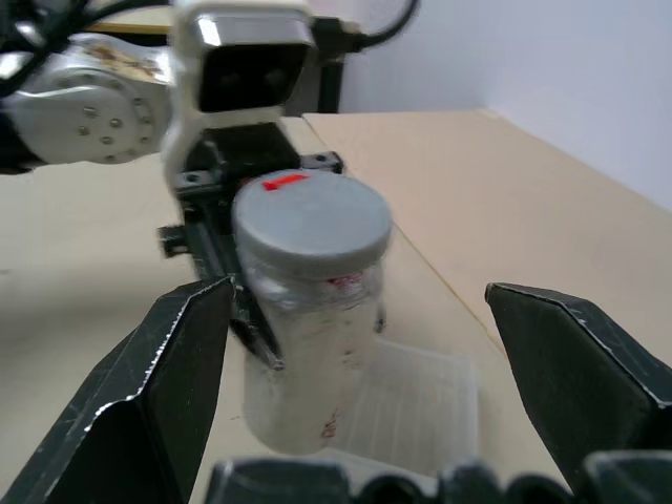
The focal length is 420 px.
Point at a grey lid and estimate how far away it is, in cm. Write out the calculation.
Pixel: (320, 226)
Opposite edges: (234, 224), (391, 224)
Size in pixels = 391 − 234 = 157 px
True size ≈ 4.6 cm
Distance from the camera = focal length × true size / size in pixels = 420 × 4.6 / 157 = 12.3 cm
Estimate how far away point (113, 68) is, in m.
0.20
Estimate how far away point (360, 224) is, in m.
0.12
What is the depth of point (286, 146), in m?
0.18
